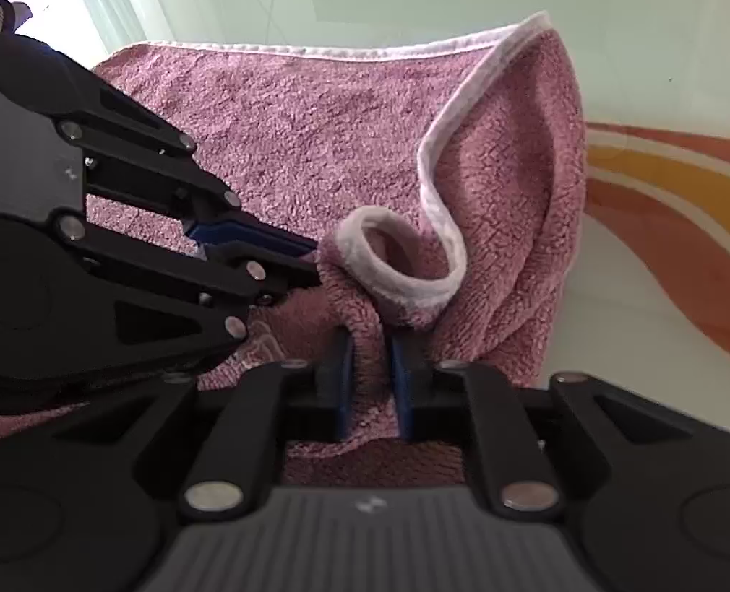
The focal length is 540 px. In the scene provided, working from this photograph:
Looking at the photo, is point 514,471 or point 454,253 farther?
point 454,253

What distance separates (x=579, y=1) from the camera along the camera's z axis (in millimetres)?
307

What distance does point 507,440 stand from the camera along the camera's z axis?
0.241 feet

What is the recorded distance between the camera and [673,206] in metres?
0.213

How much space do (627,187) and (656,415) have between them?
17.9 cm

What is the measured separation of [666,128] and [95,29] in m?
0.478

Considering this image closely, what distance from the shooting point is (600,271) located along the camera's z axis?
20.5 centimetres

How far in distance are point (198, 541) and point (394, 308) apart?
0.349 ft

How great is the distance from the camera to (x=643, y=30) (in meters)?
0.281

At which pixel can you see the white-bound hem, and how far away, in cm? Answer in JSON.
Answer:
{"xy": [418, 290], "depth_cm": 15.3}

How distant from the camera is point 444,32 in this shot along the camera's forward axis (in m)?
0.307

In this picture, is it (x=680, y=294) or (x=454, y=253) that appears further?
(x=680, y=294)

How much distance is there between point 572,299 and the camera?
0.201m

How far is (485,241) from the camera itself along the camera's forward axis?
0.165m

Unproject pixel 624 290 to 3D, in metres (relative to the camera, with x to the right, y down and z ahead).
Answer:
(0.104, 0.000, 0.198)

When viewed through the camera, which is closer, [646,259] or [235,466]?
[235,466]

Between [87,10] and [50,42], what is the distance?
57 millimetres

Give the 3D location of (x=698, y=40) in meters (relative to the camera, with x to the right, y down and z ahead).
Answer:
(0.216, -0.157, 0.269)
